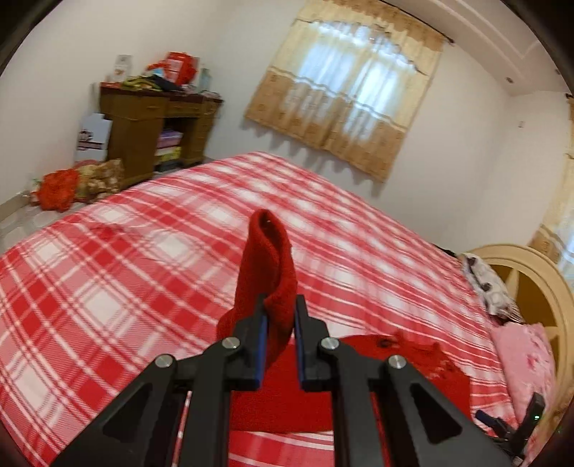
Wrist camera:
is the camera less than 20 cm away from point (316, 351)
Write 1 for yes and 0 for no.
1
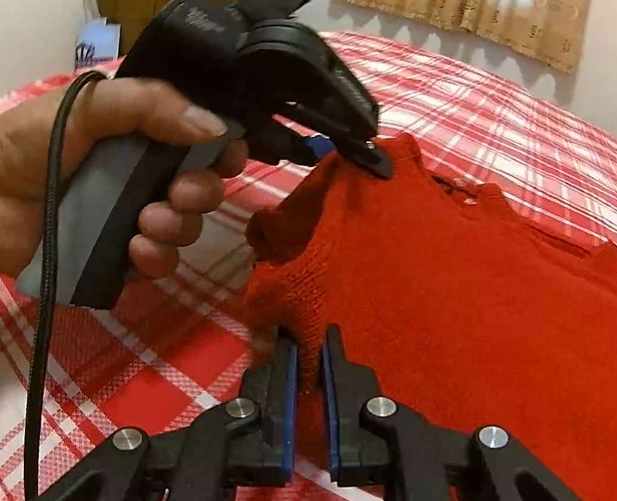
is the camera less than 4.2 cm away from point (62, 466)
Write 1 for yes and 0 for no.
0
